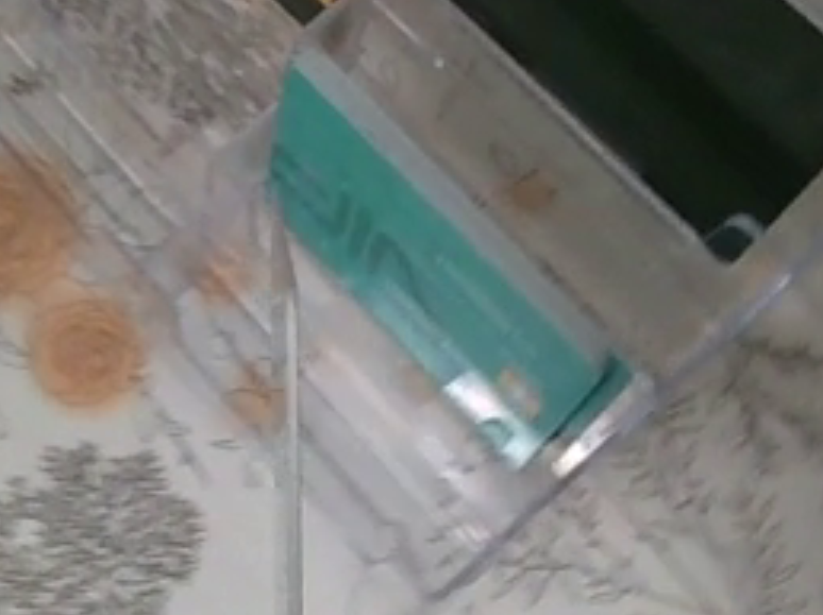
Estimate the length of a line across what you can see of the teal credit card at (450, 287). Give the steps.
True span ≈ 8.6 cm
Edges: (277, 105), (571, 415)
Span in the image = √((571 − 277)² + (415 − 105)²) = 427 px
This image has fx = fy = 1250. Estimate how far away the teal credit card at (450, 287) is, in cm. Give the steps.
Distance = focal length × true span ÷ span in the image = 1250 × 8.6 ÷ 427 = 25.2 cm
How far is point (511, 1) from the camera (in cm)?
24.0
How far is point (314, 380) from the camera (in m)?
0.302
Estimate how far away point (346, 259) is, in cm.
27.4
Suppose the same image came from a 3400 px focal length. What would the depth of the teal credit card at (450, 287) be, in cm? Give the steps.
Distance = focal length × true span ÷ span in the image = 3400 × 8.6 ÷ 427 = 68.5 cm
